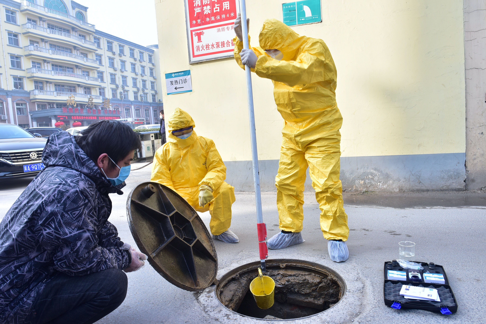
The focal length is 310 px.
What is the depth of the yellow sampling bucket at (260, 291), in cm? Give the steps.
Opposite edges: (260, 268), (258, 307)
Real size ~ 26.2 cm
Apparent size = sqrt((260 - 258)**2 + (307 - 268)**2) = 39 px
Distance = focal length * real size / apparent size = 310 * 26.2 / 39 = 208.3 cm
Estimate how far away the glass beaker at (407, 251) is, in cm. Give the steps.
Opposite edges: (406, 241), (406, 260)
Real size ~ 14.7 cm
Apparent size = 260 - 241 = 19 px
Distance = focal length * real size / apparent size = 310 * 14.7 / 19 = 239.8 cm
